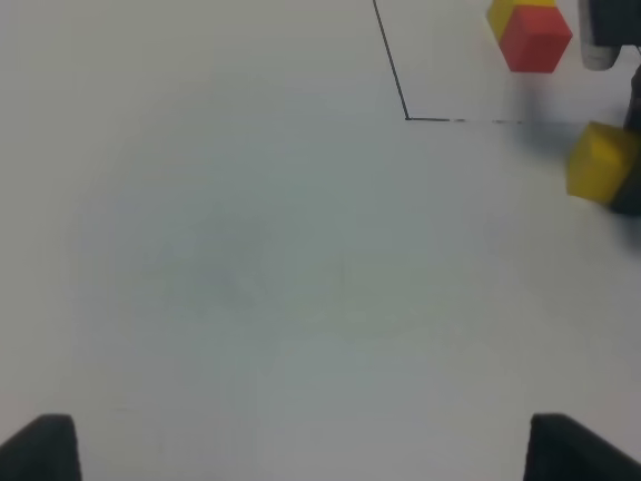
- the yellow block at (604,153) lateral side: Right.
